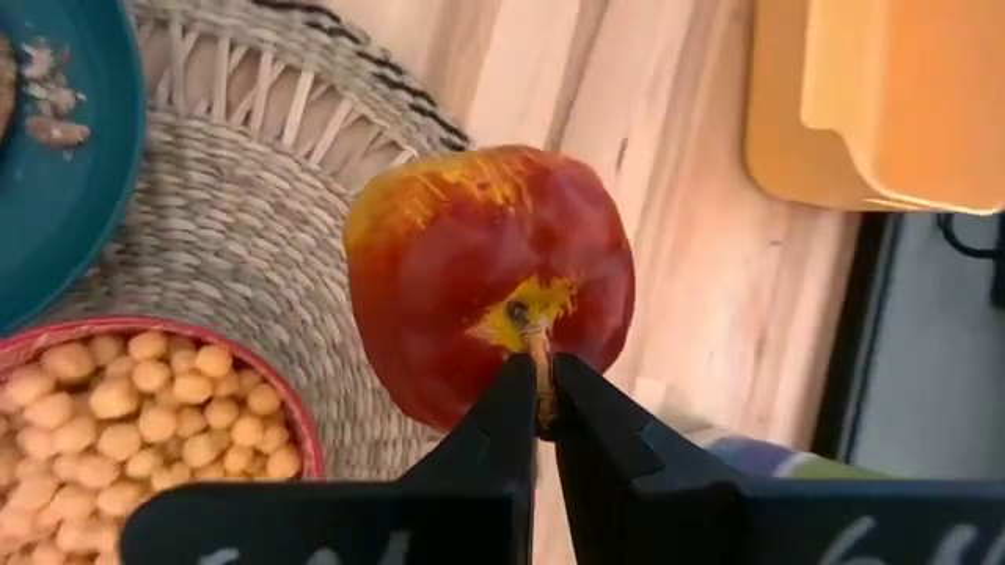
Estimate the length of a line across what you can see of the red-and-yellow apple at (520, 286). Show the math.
True size ≈ 6.5 cm
Edge pixels: (352, 308), (632, 273)
Size in pixels = sqrt((632 - 352)^2 + (308 - 273)^2) = 282 px
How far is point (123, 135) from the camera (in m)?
0.177
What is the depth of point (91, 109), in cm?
18.4
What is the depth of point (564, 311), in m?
0.108
